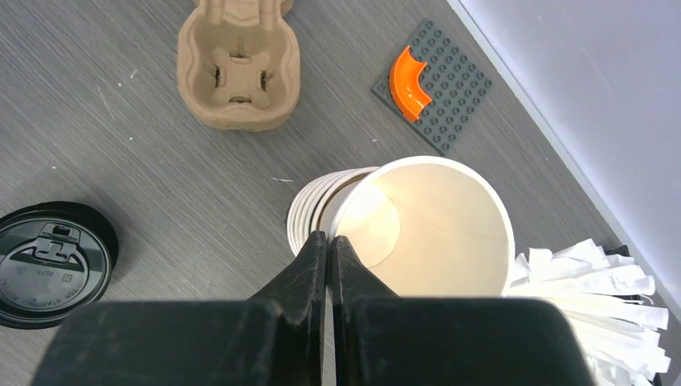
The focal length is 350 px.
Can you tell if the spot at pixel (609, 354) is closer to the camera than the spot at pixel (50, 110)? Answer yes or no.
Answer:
Yes
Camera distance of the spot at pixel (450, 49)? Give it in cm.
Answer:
The camera is 45.8 centimetres from the spot at pixel (450, 49).
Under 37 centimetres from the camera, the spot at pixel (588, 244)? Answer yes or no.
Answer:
Yes
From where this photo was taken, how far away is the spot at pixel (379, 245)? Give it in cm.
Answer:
Maybe 21.1 centimetres.
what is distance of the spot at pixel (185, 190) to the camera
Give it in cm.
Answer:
Looks like 36.6 centimetres.
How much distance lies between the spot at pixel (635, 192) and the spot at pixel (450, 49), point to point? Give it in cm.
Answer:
The distance is about 34.2 centimetres.
